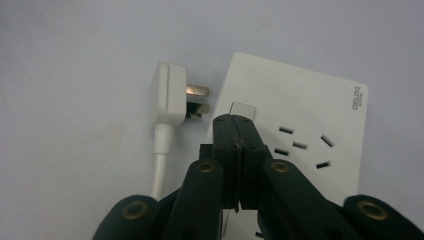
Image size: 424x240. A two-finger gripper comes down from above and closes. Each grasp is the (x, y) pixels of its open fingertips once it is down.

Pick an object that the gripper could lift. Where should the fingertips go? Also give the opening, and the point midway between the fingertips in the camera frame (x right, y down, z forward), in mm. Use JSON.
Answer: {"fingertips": [[137, 130], [206, 137]], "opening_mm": 45, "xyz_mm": [-25, 9, 139]}

